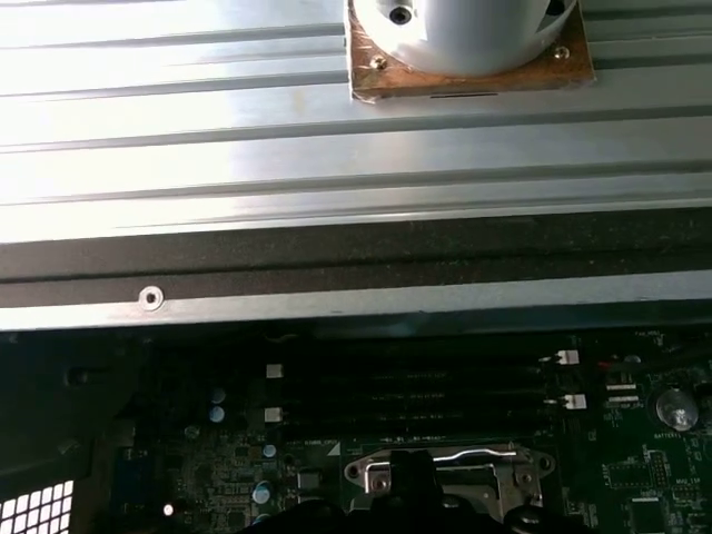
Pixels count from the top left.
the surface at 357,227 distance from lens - 8.9 cm
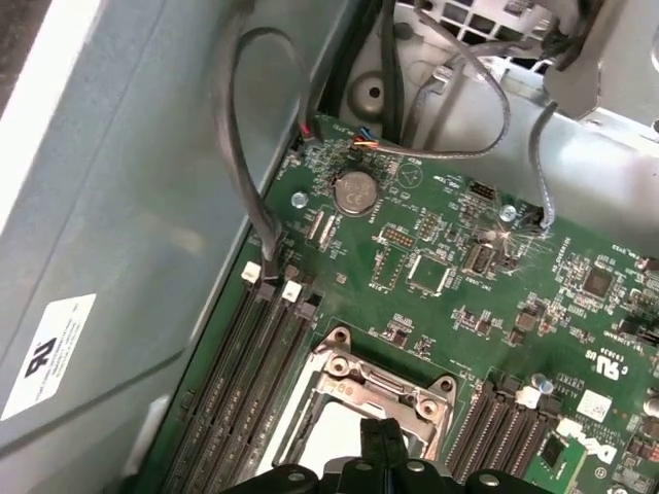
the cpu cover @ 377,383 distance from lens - 19.2 cm
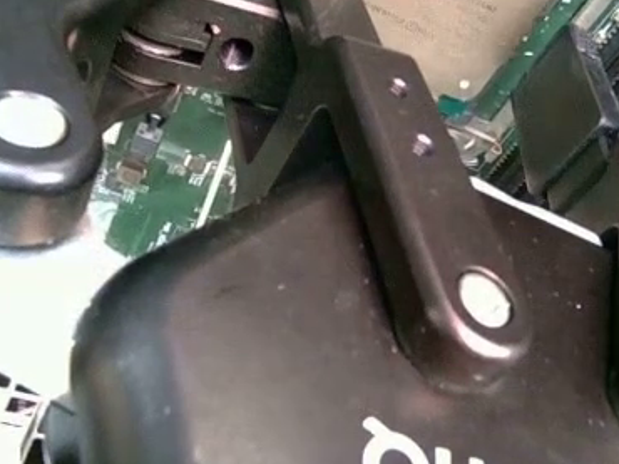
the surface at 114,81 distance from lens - 10.3 cm
